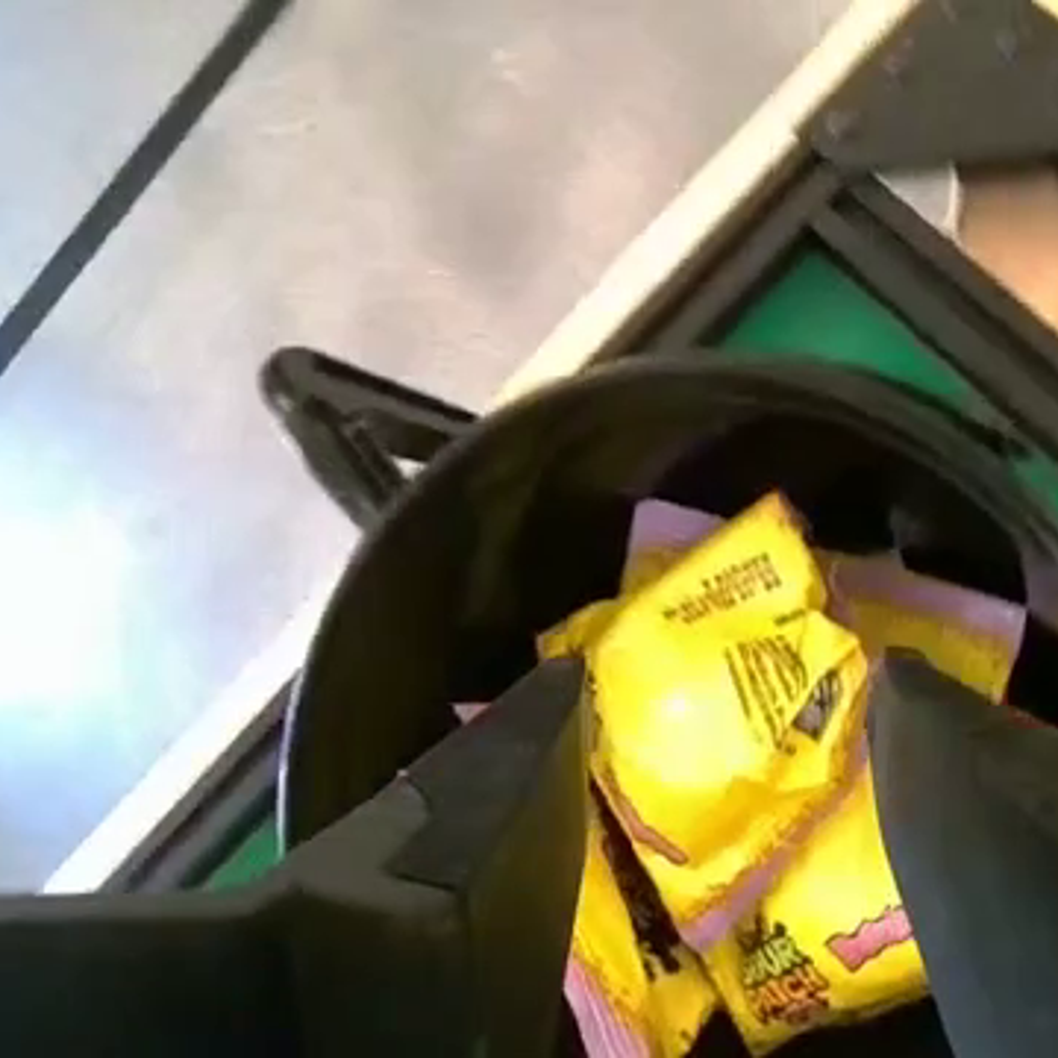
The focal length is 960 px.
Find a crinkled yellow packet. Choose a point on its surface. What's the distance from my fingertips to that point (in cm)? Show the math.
Where the fingertips would meet: pixel (742, 692), depth: about 10.9 cm
Crinkled yellow packet: pixel (727, 665), depth: about 17.5 cm
Ahead = object depth - fingertip depth = 17.5 - 10.9 = 6.6 cm
Right of the fingertips: about 0.4 cm
Down from the fingertips: about 0.6 cm
Distance = sqrt(ahead^2 + right^2 + down^2) = sqrt(6.6^2 + 0.4^2 + 0.6^2) = 6.6 cm
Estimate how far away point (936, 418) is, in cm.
14.2
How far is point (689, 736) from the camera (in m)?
0.176
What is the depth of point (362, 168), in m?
1.411
